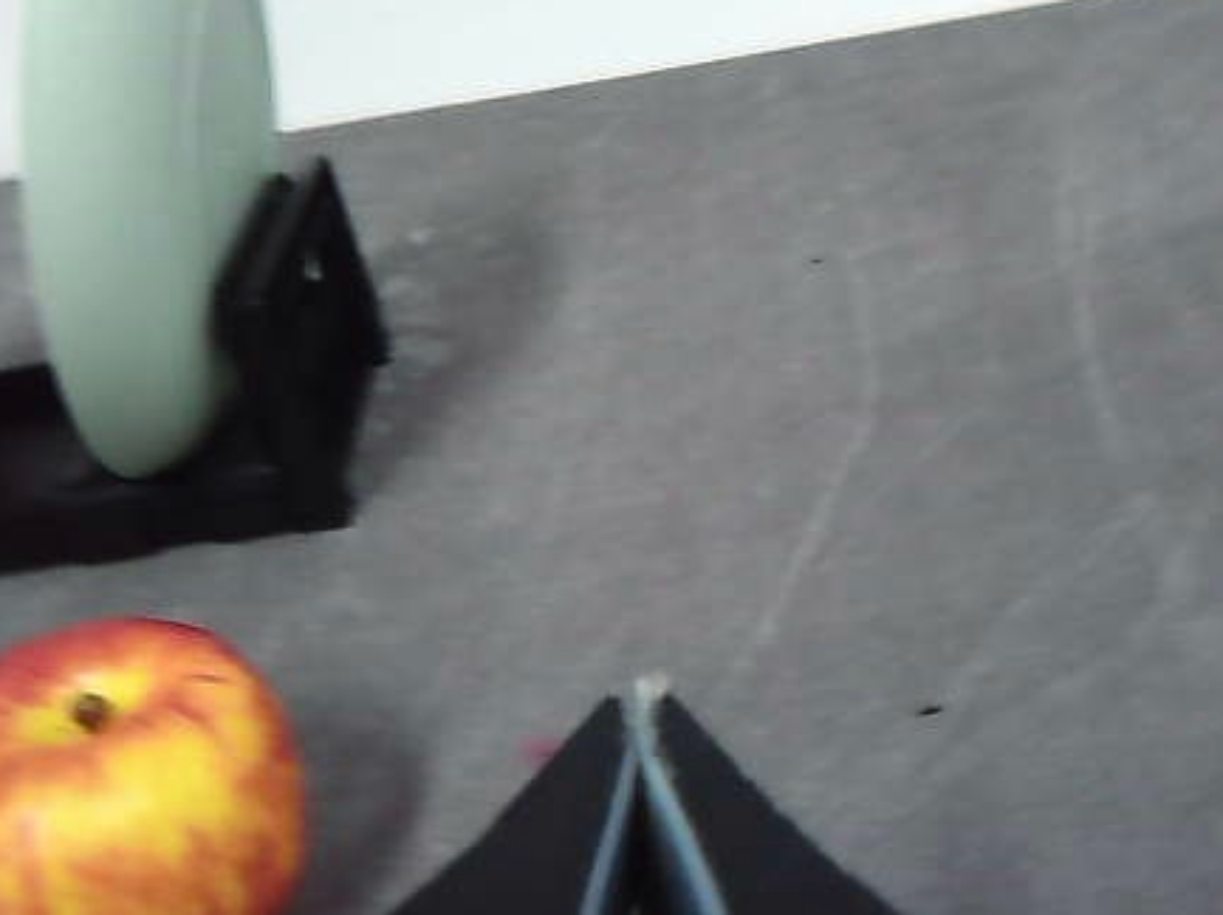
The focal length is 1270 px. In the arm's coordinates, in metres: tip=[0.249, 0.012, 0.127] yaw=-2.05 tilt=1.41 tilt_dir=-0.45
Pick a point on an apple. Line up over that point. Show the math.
Apple: pixel (97, 797)
Where the gripper would land: below the picture
Gap right in the picture ≈ -0.105 m
Gap up in the picture ≈ 0.063 m
Picture right, in the arm's axes = (cos(yaw), sin(yaw)) = (cos(-2.05), sin(-2.05)) = (-0.461, -0.887)
Picture up, in the arm's axes = (-sin(yaw), cos(yaw)) = (0.887, -0.461)
Move = gap right × picture right + gap up × picture up = -0.105 × (-0.461, -0.887) + 0.063 × (0.887, -0.461) = (0.104, 0.064) m
Target = tip + move = (0.249, 0.012) + (0.104, 0.064) = (0.353, 0.076) m
Length of the move = √(0.104² + 0.064²) = 0.122 m
Lined up already (within 0.02 m)? 0.122 ≥ 0.02, so no
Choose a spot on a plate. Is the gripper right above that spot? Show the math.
Plate: pixel (148, 111)
Where the gripper would land: below the picture
Gap right in the picture ≈ -0.119 m
Gap up in the picture ≈ 0.214 m
Picture right, in the arm's axes = (cos(yaw), sin(yaw)) = (cos(-2.05), sin(-2.05)) = (-0.461, -0.887)
Picture up, in the arm's axes = (-sin(yaw), cos(yaw)) = (0.887, -0.461)
Move = gap right × picture right + gap up × picture up = -0.119 × (-0.461, -0.887) + 0.214 × (0.887, -0.461) = (0.245, 0.007) m
Target = tip + move = (0.249, 0.012) + (0.245, 0.007) = (0.494, 0.019) m
Length of the move = √(0.245² + 0.007²) = 0.245 m
Lined up (within 0.02 m)? 0.245 ≥ 0.02, so no
